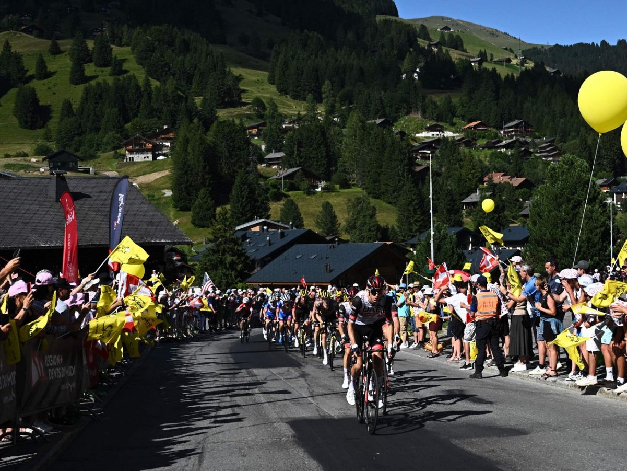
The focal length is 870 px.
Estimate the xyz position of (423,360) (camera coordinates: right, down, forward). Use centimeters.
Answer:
(281, 319, 2212)

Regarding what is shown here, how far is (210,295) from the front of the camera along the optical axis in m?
43.5

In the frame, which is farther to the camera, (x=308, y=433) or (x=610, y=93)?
(x=610, y=93)

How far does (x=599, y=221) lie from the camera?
68024 mm

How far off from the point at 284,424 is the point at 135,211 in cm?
4974

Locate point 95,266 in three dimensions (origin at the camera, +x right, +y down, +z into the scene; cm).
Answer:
(-1350, 194, 5414)

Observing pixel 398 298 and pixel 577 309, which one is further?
pixel 398 298

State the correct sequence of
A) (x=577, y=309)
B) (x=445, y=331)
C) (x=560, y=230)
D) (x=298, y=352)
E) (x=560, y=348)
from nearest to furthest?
1. (x=577, y=309)
2. (x=560, y=348)
3. (x=298, y=352)
4. (x=445, y=331)
5. (x=560, y=230)

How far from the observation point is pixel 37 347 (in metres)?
10.9

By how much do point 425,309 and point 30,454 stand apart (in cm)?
1696

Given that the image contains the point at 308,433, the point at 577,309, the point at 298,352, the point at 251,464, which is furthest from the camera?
the point at 298,352

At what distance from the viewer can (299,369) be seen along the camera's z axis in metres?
20.4

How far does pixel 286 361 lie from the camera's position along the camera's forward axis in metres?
23.3

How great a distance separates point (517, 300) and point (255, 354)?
38.1ft

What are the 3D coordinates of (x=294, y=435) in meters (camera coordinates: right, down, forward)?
(-0.23, 2.45, 10.71)

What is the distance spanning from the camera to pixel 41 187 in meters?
60.4

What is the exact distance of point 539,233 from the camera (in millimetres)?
68735

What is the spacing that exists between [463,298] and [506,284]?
68.5 inches

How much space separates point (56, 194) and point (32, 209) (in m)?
1.91

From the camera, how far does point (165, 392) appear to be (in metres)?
16.4

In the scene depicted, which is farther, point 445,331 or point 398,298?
point 445,331

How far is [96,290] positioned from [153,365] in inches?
291

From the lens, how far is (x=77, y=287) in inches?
535
